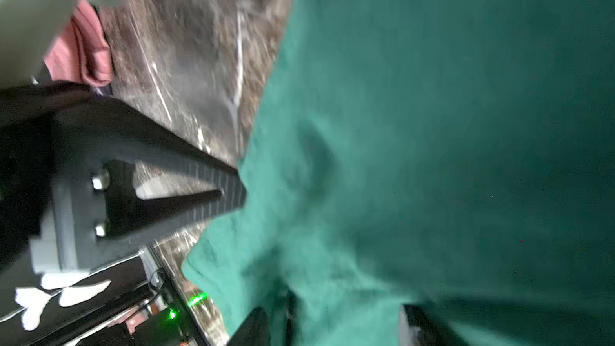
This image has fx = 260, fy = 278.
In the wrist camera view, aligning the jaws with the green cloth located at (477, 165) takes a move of 3.6cm to the right and 5.8cm up.
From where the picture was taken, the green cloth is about 6.6cm away.
